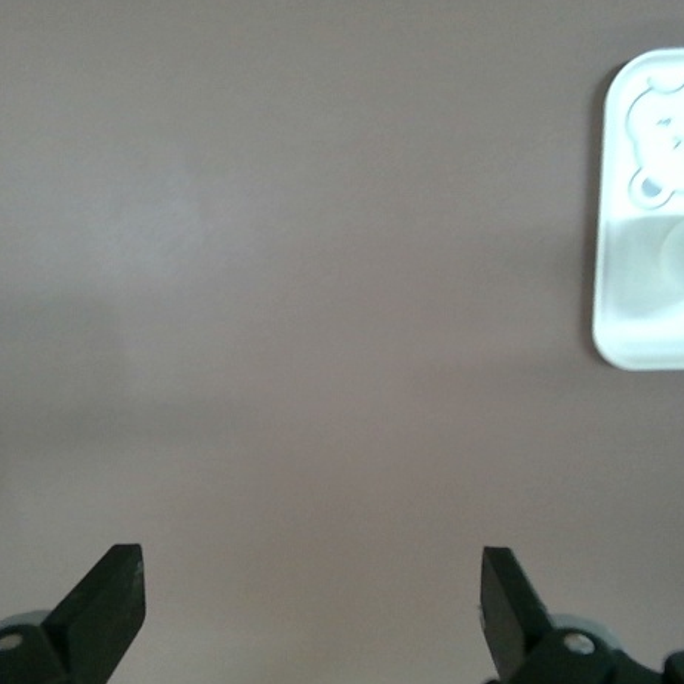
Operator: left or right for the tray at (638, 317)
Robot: right
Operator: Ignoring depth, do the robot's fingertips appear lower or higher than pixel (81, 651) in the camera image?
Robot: higher
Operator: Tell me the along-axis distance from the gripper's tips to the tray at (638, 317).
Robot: 27.4 centimeters
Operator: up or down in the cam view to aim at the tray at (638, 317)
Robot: up
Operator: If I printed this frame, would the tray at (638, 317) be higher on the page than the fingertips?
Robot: yes
